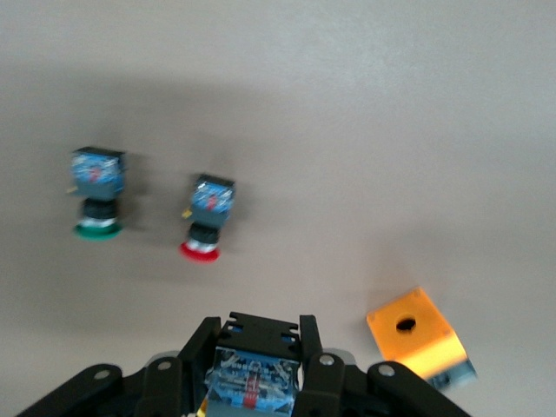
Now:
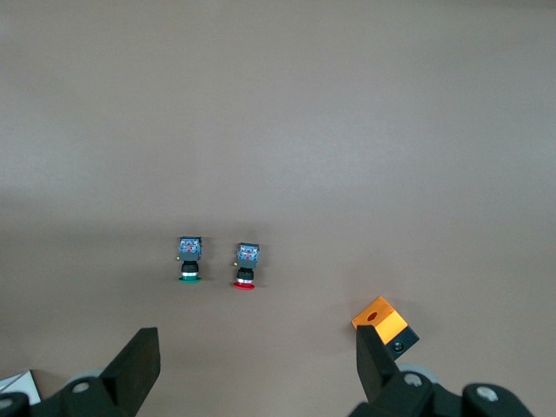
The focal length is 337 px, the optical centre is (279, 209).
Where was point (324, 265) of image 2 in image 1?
[344, 231]
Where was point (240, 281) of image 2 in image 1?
[193, 244]
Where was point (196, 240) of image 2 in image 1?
[113, 158]
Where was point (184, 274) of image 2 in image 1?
[86, 222]
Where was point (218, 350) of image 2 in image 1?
[151, 333]
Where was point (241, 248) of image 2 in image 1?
[201, 187]
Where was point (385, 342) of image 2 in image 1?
[422, 376]
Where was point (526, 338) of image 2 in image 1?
out of view
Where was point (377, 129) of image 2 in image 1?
out of view
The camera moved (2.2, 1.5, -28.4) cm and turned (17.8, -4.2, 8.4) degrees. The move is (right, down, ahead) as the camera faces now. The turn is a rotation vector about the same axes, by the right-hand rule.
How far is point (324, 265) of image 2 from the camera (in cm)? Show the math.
Same point in image 1: (344, 231)
Lens distortion: small
Without the rotation = (344, 231) rotated by (-17.8, 4.2, -8.4) degrees = (386, 330)
Shift in y = 330 - 265 = 65 px
Pixels from centre = 330 - 209 = 121 px
Depth = (focal length * move down - pixels from centre * move ahead) / shift = (337 * 1.5 - 121 * (-28.4)) / 65 = (505.5 - (-3436.4)) / 65 = 3941.9 / 65 = 60.6 cm
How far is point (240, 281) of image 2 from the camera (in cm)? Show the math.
Same point in image 1: (193, 244)
Lens distortion: small
Without the rotation = (193, 244) rotated by (-17.8, 4.2, -8.4) degrees = (227, 367)
Shift in y = 367 - 281 = 86 px
Pixels from centre = 367 - 209 = 158 px
Depth = (focal length * move down - pixels from centre * move ahead) / shift = (337 * 1.5 - 158 * (-28.4)) / 86 = (505.5 - (-4487.2)) / 86 = 4992.7 / 86 = 58.1 cm
